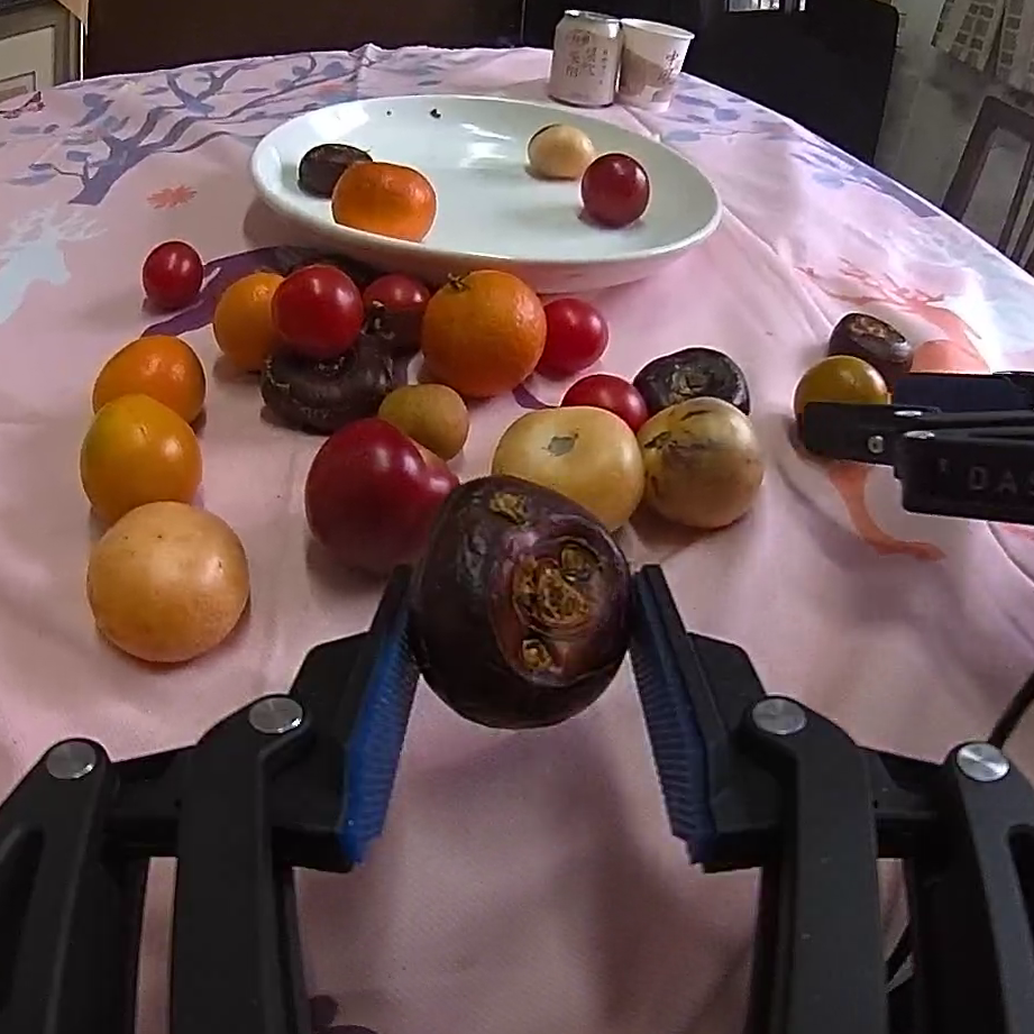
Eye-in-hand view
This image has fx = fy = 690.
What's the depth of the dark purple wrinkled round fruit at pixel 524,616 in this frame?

4.1 inches

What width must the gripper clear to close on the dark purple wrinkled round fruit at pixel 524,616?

1.5 inches

